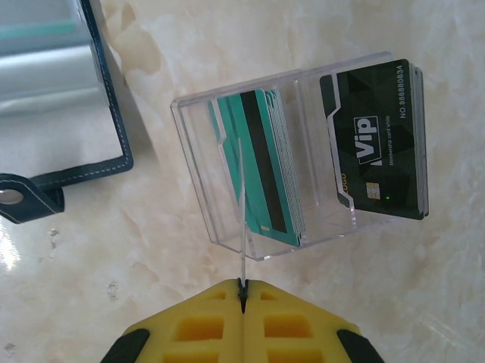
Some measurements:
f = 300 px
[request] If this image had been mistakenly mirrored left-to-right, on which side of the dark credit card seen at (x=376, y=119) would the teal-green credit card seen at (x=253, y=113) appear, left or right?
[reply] right
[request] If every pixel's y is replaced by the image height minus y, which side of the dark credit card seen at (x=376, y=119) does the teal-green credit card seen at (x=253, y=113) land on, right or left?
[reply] left
